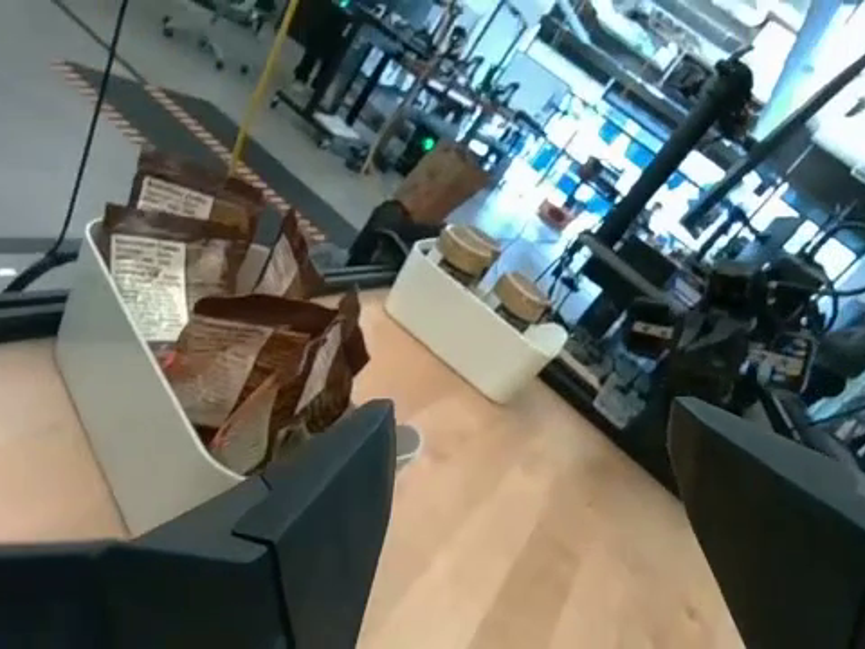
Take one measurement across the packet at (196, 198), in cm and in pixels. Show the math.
True span ≈ 3.2 cm
Endpoints: (191, 218), (205, 167)
Span in pixels = √((205 - 191)² + (218 - 167)²) = 53 px
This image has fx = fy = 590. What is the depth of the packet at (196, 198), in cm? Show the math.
Distance from the camera = focal length × true span / span in pixels = 590 × 3.2 / 53 = 35.6 cm
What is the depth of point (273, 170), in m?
3.226
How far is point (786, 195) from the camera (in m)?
4.430
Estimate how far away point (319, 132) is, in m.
4.315
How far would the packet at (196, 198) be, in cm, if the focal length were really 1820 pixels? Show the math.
Distance from the camera = focal length × true span / span in pixels = 1820 × 3.2 / 53 = 109.9 cm
